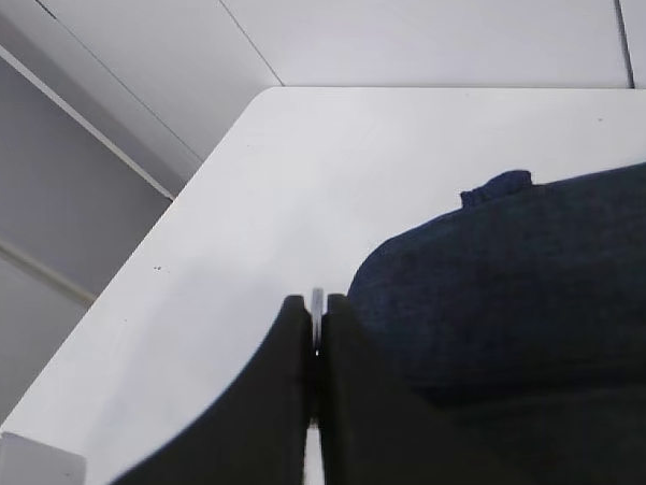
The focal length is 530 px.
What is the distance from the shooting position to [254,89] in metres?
0.716

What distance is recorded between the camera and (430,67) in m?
0.500

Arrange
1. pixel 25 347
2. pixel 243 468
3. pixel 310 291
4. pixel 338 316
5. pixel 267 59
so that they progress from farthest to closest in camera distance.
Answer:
1. pixel 25 347
2. pixel 267 59
3. pixel 310 291
4. pixel 338 316
5. pixel 243 468

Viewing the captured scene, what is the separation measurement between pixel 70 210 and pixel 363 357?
3.915ft

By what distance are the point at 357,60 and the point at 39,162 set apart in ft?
2.741

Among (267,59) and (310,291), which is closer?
(310,291)

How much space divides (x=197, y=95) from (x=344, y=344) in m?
0.783

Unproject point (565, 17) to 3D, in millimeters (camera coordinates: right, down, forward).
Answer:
(175, -162, 378)

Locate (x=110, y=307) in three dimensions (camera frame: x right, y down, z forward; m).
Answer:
(-0.251, 0.076, 0.628)

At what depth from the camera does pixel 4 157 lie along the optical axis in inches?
41.08

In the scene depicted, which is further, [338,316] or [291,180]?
[291,180]

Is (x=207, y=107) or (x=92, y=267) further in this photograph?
(x=92, y=267)

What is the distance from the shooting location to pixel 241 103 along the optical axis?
30.18 inches

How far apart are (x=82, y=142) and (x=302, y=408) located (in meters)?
1.251

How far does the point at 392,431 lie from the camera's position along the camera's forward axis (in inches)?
2.76

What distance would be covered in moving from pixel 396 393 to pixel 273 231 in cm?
45.7

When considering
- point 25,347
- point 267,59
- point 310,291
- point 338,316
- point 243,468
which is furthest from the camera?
point 25,347

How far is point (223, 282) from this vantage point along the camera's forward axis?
532 millimetres

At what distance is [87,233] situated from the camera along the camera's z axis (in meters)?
1.171

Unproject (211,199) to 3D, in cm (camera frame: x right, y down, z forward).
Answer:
(-13.5, -5.2, 63.5)

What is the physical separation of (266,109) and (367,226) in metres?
0.299

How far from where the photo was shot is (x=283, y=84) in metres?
0.674

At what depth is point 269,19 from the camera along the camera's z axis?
569 millimetres
